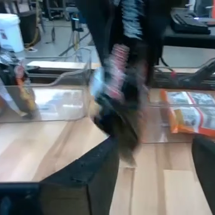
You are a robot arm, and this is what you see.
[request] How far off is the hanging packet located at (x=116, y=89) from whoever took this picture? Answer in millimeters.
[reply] Relative to the camera, the hanging packet located at (x=116, y=89) sits at a depth of 134 millimeters.
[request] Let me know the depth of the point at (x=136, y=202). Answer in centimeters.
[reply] The z-distance from the camera to the point at (x=136, y=202) is 24.1 centimeters.
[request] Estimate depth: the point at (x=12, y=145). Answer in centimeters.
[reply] The distance between the lens and the point at (x=12, y=145) is 35.8 centimeters.
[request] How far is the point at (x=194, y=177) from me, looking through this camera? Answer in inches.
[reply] The camera sees the point at (x=194, y=177) at a depth of 10.3 inches.
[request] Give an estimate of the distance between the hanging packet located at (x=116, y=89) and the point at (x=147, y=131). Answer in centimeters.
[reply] The distance of the hanging packet located at (x=116, y=89) from the point at (x=147, y=131) is about 21.8 centimeters.
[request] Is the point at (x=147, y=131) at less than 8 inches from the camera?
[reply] nope
